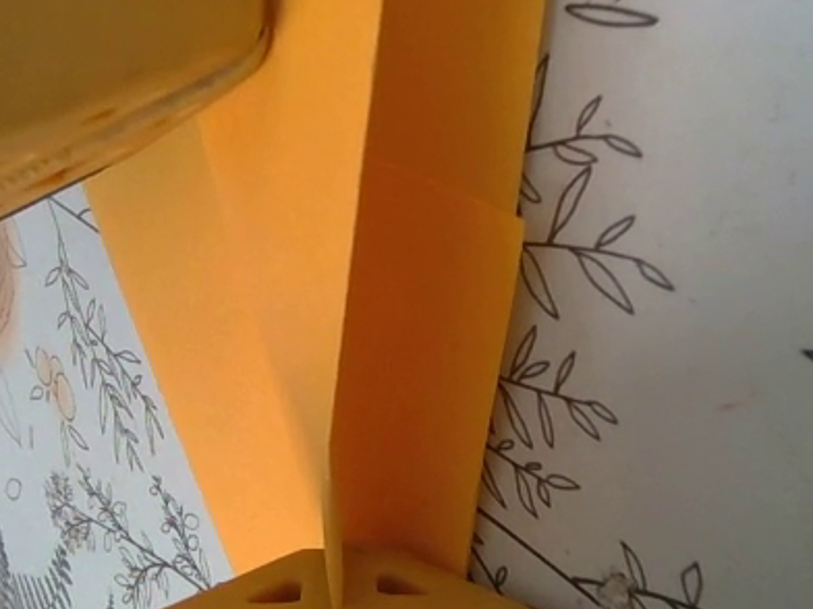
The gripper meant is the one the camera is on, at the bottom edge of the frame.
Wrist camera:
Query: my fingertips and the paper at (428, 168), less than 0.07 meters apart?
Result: Yep
